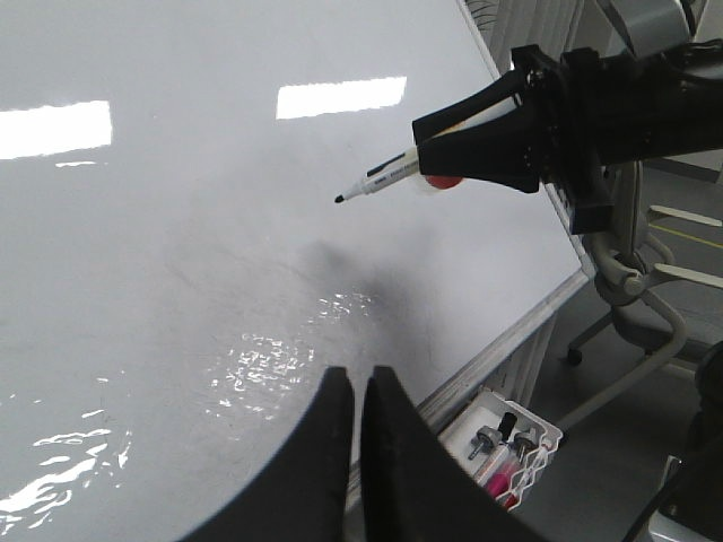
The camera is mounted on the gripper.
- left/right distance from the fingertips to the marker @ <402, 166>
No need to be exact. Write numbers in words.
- right by three centimetres
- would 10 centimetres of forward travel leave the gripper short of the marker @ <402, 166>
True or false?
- true
